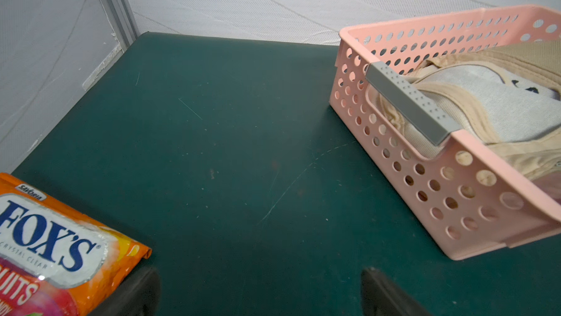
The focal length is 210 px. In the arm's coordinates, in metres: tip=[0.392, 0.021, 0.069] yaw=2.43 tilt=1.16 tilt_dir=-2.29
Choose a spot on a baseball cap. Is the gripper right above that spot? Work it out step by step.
Baseball cap: pixel (494, 109)
Spot straight below the gripper: (258, 302)
Error right in the picture ≈ 0.197 m
Error up in the picture ≈ 0.120 m
Picture right, in the arm's axes = (cos(yaw), sin(yaw)) = (cos(2.43), sin(2.43)) = (-0.757, 0.653)
Picture up, in the arm's axes = (-sin(yaw), cos(yaw)) = (-0.653, -0.757)
Move = error right · picture right + error up · picture up = 0.197 · (-0.757, 0.653) + 0.120 · (-0.653, -0.757) = (-0.227, 0.038) m
Target = tip + move = (0.392, 0.021) + (-0.227, 0.038) = (0.165, 0.059) m
Distance to move = √((-0.227)² + 0.038²) = 0.230 m
Lined up (within 0.02 m)? 0.230 ≥ 0.02, so no
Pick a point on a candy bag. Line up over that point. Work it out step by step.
Candy bag: pixel (27, 255)
Spot straight below the gripper: (258, 302)
Error right in the picture ≈ -0.152 m
Error up in the picture ≈ 0.022 m
Picture right, in the arm's axes = (cos(yaw), sin(yaw)) = (cos(2.43), sin(2.43)) = (-0.757, 0.653)
Picture up, in the arm's axes = (-sin(yaw), cos(yaw)) = (-0.653, -0.757)
Move = error right · picture right + error up · picture up = -0.152 · (-0.757, 0.653) + 0.022 · (-0.653, -0.757) = (0.101, -0.116) m
Target = tip + move = (0.392, 0.021) + (0.101, -0.116) = (0.493, -0.095) m
Distance to move = √(0.101² + (-0.116)²) = 0.154 m
Already lined up (within 0.02 m)? 0.154 ≥ 0.02, so no
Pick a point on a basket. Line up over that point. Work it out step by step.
Basket: pixel (468, 200)
Spot straight below the gripper: (258, 302)
Error right in the picture ≈ 0.132 m
Error up in the picture ≈ 0.043 m
Picture right, in the arm's axes = (cos(yaw), sin(yaw)) = (cos(2.43), sin(2.43)) = (-0.757, 0.653)
Picture up, in the arm's axes = (-sin(yaw), cos(yaw)) = (-0.653, -0.757)
Move = error right · picture right + error up · picture up = 0.132 · (-0.757, 0.653) + 0.043 · (-0.653, -0.757) = (-0.128, 0.054) m
Target = tip + move = (0.392, 0.021) + (-0.128, 0.054) = (0.264, 0.075) m
Distance to move = √((-0.128)² + 0.054²) = 0.139 m
Already lined up (within 0.02 m)? 0.139 ≥ 0.02, so no
